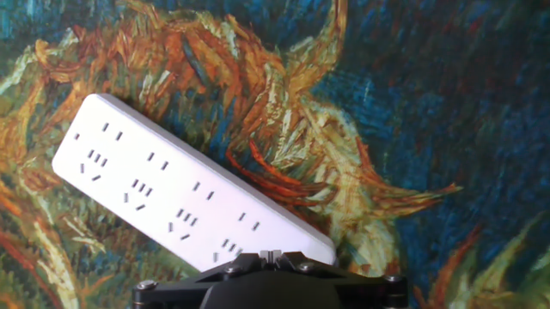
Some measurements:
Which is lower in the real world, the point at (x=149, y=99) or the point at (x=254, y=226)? the point at (x=149, y=99)
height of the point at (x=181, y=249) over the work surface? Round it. 3 cm
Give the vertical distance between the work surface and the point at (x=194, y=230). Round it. 3 cm
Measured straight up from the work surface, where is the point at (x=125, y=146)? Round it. 3 cm
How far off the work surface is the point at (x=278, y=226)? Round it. 3 cm
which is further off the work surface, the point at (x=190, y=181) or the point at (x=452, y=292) the point at (x=190, y=181)
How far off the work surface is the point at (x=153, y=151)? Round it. 3 cm
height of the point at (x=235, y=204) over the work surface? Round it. 3 cm
